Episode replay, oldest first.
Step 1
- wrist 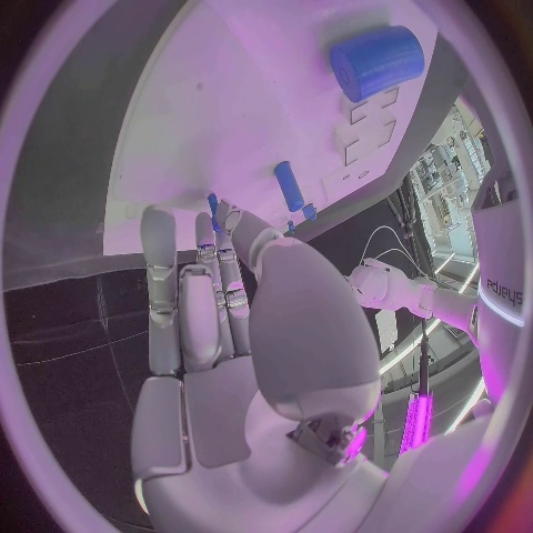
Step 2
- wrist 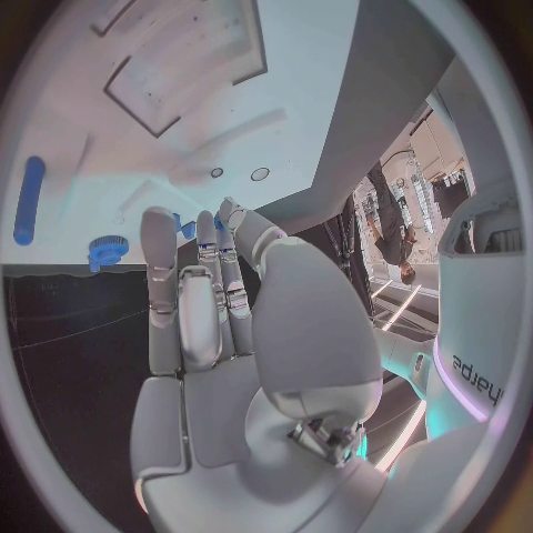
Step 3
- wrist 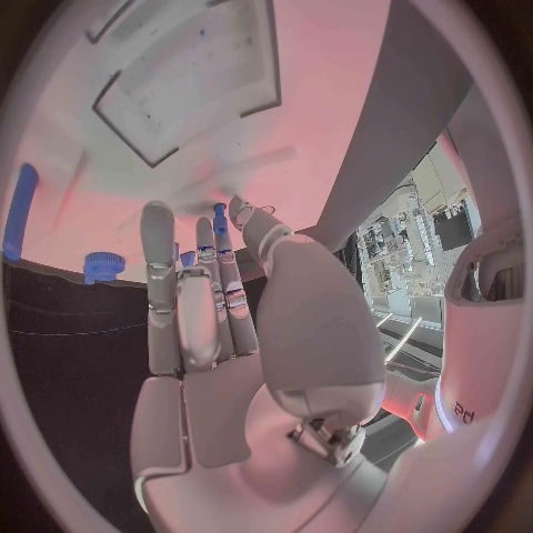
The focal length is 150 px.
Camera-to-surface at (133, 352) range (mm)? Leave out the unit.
562

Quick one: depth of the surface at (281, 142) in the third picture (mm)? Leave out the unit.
85

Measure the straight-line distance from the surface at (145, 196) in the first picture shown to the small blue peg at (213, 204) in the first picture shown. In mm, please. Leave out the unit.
61

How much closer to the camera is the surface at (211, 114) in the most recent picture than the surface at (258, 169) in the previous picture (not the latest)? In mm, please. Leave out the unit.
99

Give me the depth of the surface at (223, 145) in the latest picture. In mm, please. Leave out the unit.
77

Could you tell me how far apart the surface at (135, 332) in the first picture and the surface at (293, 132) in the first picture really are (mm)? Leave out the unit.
796

